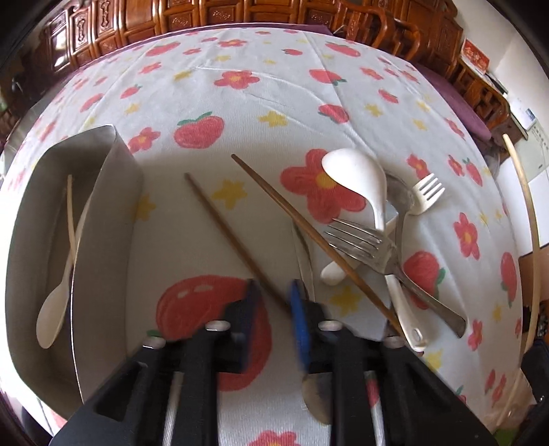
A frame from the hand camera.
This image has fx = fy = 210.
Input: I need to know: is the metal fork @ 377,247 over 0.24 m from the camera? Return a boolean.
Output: False
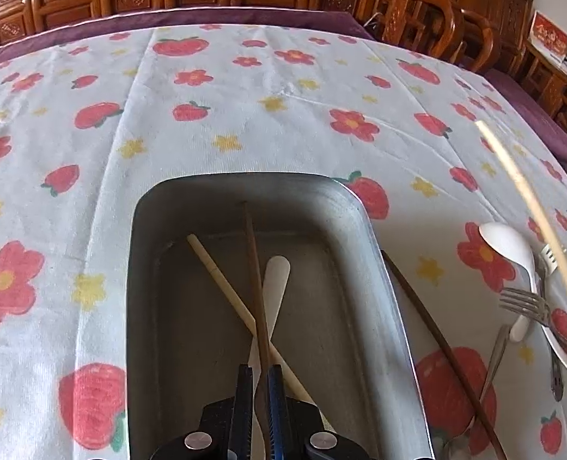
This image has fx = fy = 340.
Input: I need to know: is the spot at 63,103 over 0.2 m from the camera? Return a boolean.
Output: True
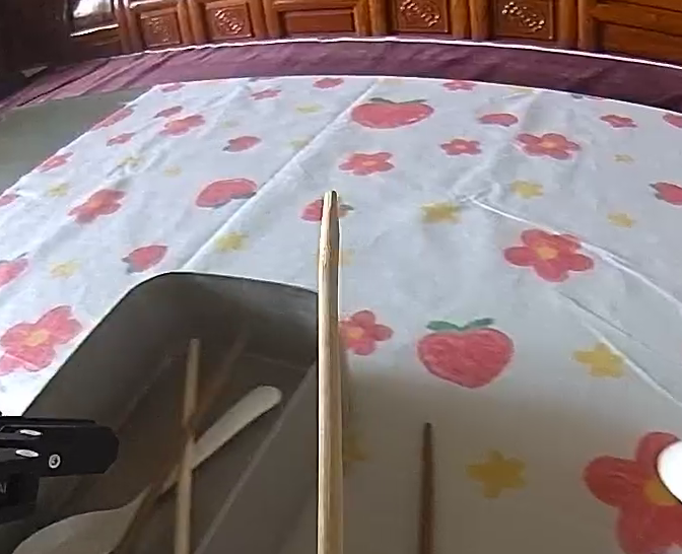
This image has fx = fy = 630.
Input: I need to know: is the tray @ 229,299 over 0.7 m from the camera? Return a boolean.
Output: False
